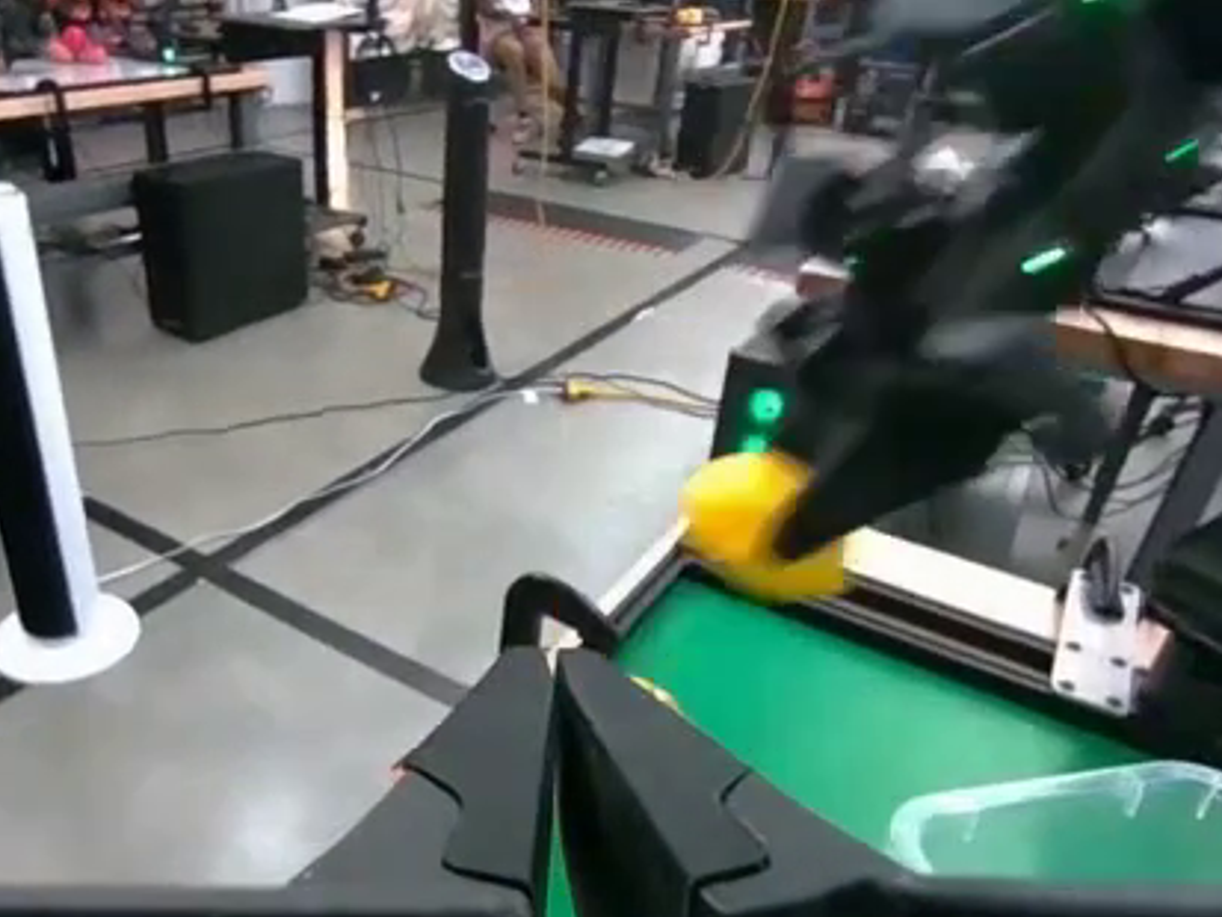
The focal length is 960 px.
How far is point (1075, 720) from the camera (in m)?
0.680
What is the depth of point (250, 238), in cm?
351.5
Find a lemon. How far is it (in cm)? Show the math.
Location: (761, 516)
Edges: (756, 454), (767, 599)
Span in the image = sqrt((767 - 756)^2 + (599 - 454)^2) = 145 px
Actual span ≈ 5.9 cm
Depth = focal length * actual span / span in the image = 960 * 5.9 / 145 = 39.1 cm
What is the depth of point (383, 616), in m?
2.145
